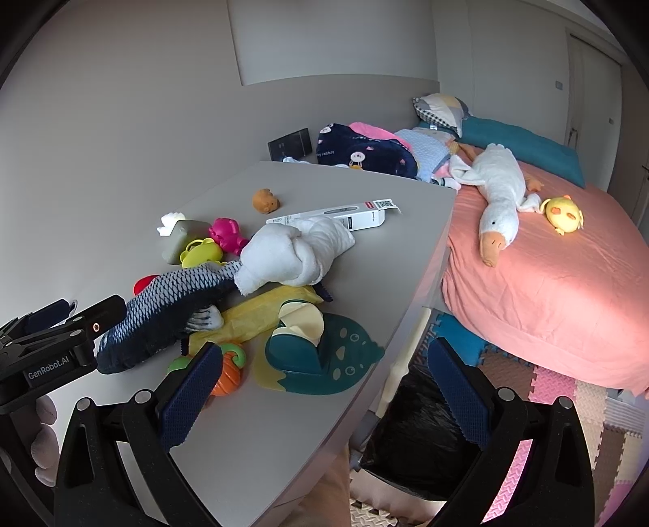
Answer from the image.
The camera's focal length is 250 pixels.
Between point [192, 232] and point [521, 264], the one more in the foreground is point [192, 232].
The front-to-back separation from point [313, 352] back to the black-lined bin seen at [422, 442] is 467 millimetres.
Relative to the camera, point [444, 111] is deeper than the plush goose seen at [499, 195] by 621 millimetres.
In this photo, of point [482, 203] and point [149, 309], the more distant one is point [482, 203].
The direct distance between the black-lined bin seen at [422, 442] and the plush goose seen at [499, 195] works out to 897 millimetres.
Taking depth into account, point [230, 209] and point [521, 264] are 818 millimetres apart.
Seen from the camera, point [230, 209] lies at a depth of 402 millimetres.
